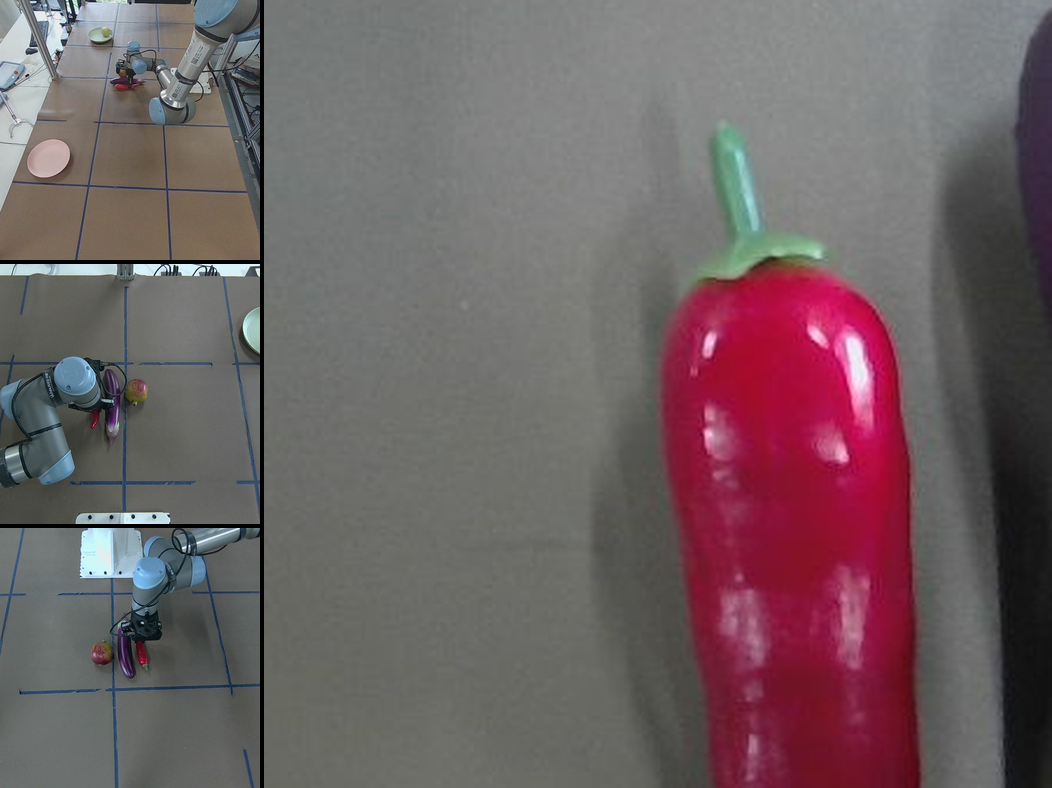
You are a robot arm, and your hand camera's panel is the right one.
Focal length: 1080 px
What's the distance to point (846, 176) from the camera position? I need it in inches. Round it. 7 in
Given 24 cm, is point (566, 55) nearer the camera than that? yep
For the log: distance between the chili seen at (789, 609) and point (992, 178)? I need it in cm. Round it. 8 cm
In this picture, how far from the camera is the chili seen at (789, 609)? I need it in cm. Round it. 14 cm
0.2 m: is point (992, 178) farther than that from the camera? nope
